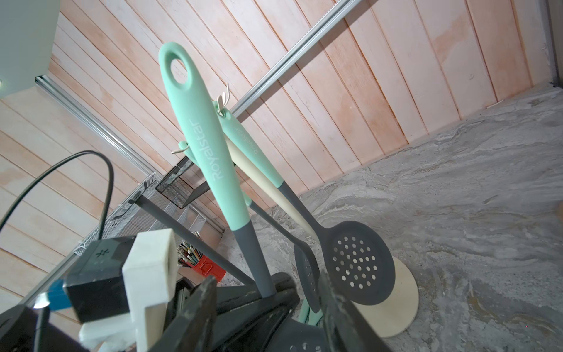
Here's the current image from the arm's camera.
Sideways and up-down adjustment to point the claw at the teal handle located at <225, 184>?
=> 28 millimetres left, then 28 millimetres up
How far ahead, along the approach direction, is the teal handle located at <225, 184> from the gripper fingers?
=> 43 millimetres
